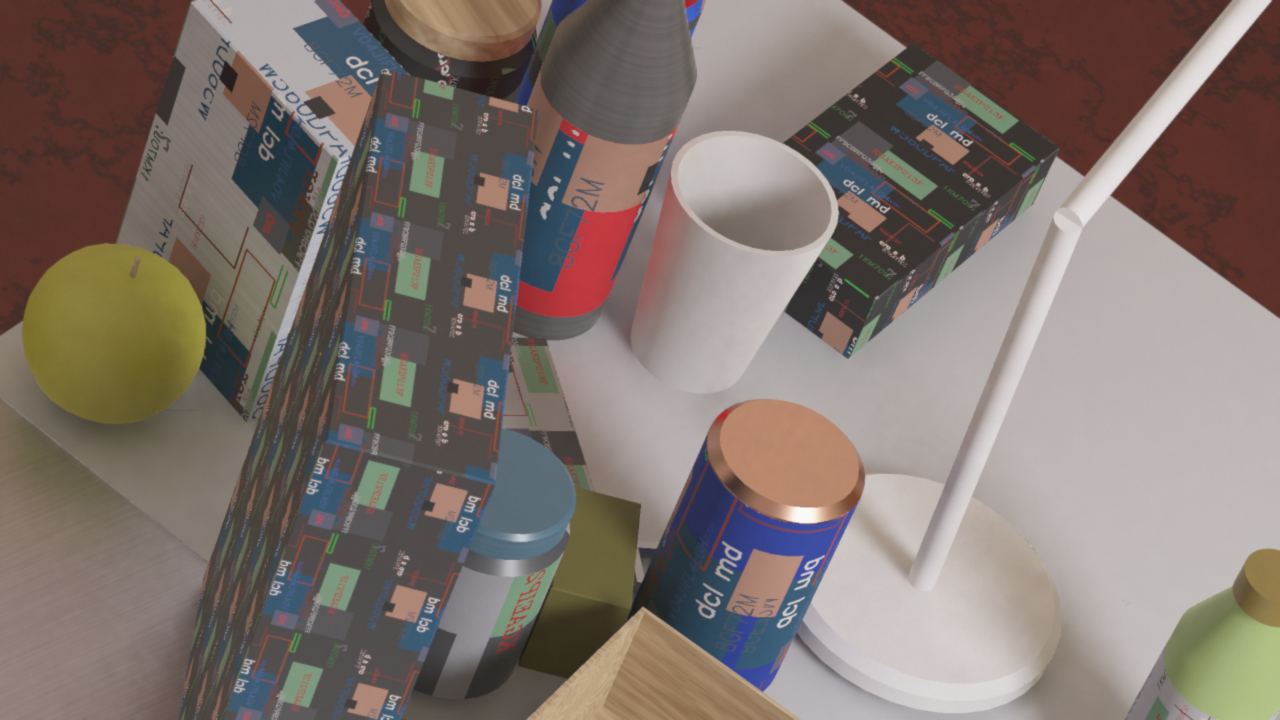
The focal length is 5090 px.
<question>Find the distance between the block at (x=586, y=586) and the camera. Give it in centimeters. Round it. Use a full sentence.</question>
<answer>Along the camera's viewing axis, the block at (x=586, y=586) is 204 cm out.</answer>
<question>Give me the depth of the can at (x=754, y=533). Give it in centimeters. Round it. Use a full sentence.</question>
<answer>The camera is separated from the can at (x=754, y=533) by 201 cm.</answer>
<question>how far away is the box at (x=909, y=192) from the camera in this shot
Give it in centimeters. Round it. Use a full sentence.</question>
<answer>Looking through the camera, the box at (x=909, y=192) is about 228 cm away.</answer>
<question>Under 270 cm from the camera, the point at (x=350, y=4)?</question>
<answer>No</answer>
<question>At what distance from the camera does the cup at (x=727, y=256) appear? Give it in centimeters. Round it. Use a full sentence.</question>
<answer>The cup at (x=727, y=256) appears at a camera distance of 214 cm.</answer>
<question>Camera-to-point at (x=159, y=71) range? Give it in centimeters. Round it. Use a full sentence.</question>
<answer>Seen from the camera, the point at (x=159, y=71) lies at a depth of 347 cm.</answer>
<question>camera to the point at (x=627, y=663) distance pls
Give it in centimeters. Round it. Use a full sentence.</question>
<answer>Judging by eye, the point at (x=627, y=663) is 204 cm from the camera.</answer>
